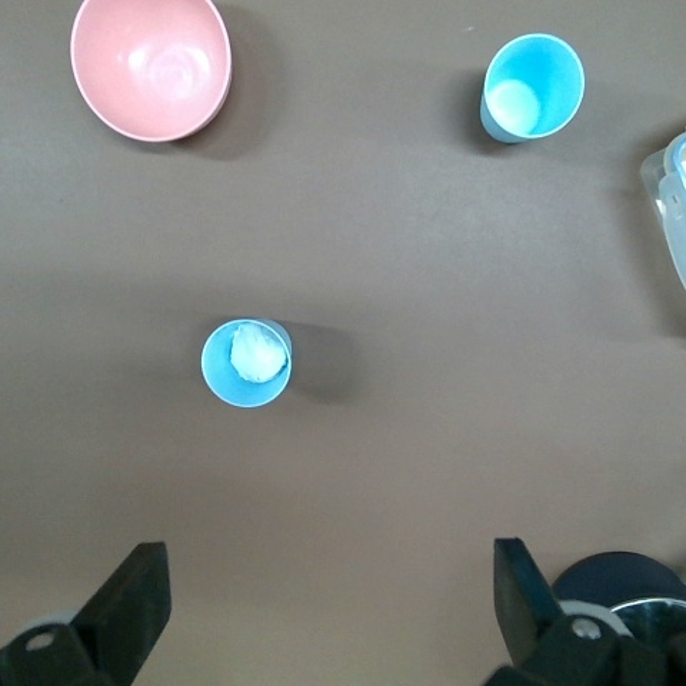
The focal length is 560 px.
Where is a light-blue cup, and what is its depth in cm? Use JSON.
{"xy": [535, 77], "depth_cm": 49.4}
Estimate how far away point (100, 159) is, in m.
0.535
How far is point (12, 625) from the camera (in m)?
0.633
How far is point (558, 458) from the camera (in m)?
0.576
